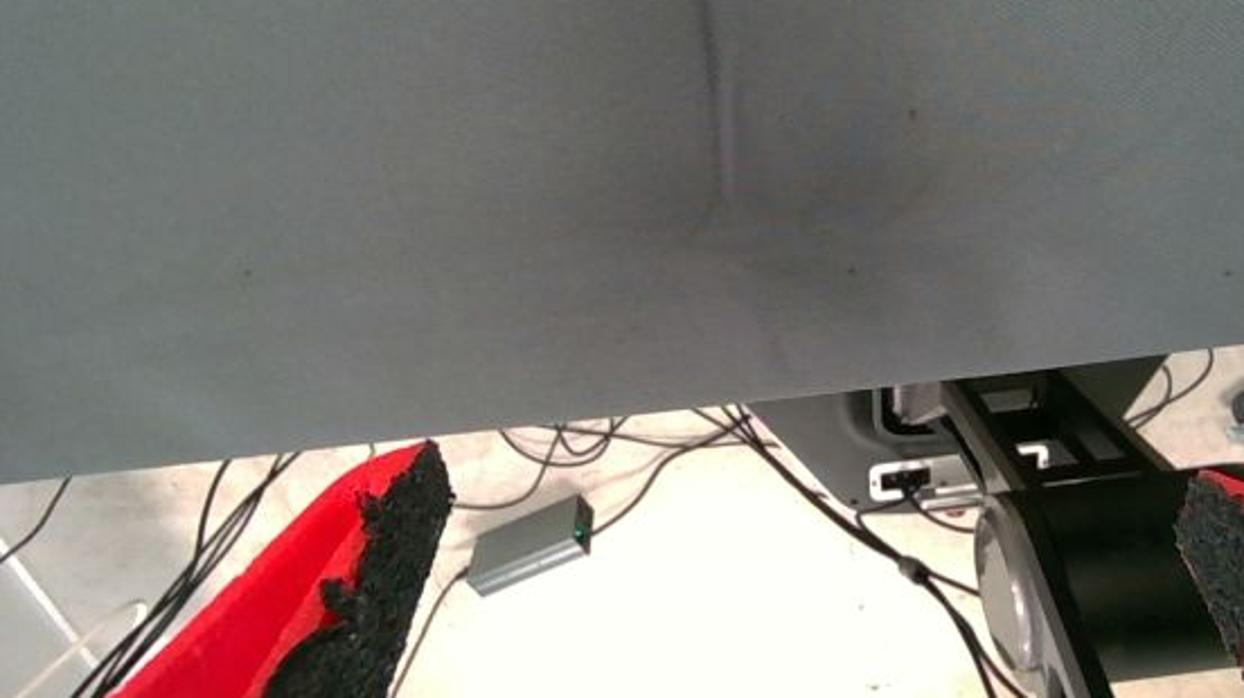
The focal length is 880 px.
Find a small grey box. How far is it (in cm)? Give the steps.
Pixel: (548, 537)
Edge pixels: (470, 569), (591, 520)
Apparent size = √((591 - 470)² + (569 - 520)²) = 131 px
Physical size ≈ 21.9 cm
Depth = focal length × physical size / apparent size = 880 × 21.9 / 131 = 147.1 cm
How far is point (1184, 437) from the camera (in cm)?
142.8
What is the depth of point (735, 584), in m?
1.561
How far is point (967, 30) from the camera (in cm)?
20.4
